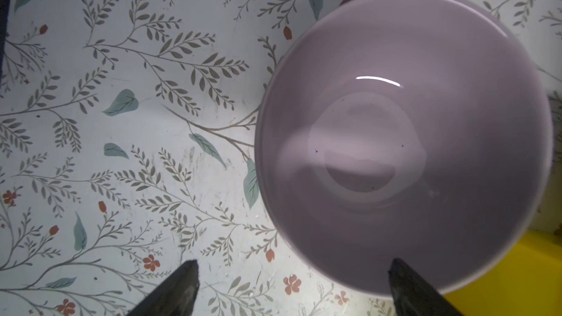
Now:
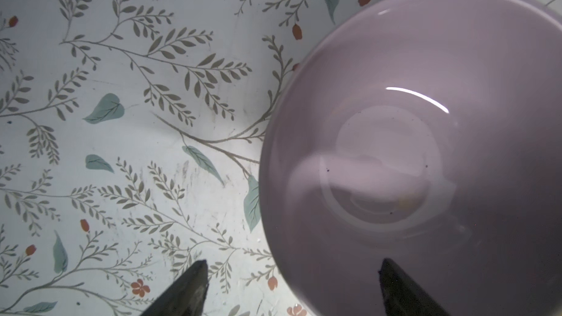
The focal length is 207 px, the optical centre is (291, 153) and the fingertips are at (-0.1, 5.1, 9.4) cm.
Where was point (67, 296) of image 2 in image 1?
[86, 272]
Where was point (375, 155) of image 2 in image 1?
[357, 136]
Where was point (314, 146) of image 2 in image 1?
[303, 128]
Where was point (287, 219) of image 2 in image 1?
[280, 194]
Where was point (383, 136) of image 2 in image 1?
[363, 120]
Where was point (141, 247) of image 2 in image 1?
[152, 225]
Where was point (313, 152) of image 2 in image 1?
[302, 134]
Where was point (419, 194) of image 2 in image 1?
[396, 170]
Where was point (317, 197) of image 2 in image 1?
[308, 175]
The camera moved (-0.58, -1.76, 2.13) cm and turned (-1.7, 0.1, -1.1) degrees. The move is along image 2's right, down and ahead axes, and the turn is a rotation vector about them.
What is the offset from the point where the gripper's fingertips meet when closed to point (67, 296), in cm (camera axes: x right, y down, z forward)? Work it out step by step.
In image 1: (86, 272)
Lens distortion: small
With the camera's turn undone = (86, 272) rotated by (1.7, -0.1, 1.1) degrees = (86, 260)
Shift in y = 260 − 296 = -36 px
Pixels from centre = 260 − 153 = 107 px
Depth = (focal length × move down − pixels from centre × move ahead) ÷ shift = (207 × (-1.76) − 107 × 2.13) ÷ (-36) = (-364.32 − 227.91) ÷ (-36) = -592.23 ÷ (-36) = 16.5 cm
Right of the camera ≈ -17.9 cm
Down from the camera ≈ 10.8 cm
From the fingertips = (right, down, depth) − fingertips = (-17.9, 10.8, 16.5) − (-0.1, 5.1, 9.4) = (-17.8, 5.7, 7.1) cm
Between the fingers? no
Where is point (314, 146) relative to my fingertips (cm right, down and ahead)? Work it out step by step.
In image 1: (303, 128)
Lens distortion: small, but non-square pixels can throw off triangulation
Depth ≈ 13.6 cm
Right of the camera = (x − centre x) × depth ÷ focal length = (314 − 291) × 13.6 ÷ 207 = 1.5 cm
Down from the camera = (y − centre y) × depth ÷ focal length = (146 − 153) × 13.6 ÷ 207 = -0.5 cm
From the fingertips = (right, down, depth) − fingertips = (1.5, -0.5, 13.6) − (-0.1, 5.1, 9.4) = (1.6, -5.6, 4.2) cm
Between the fingers? no
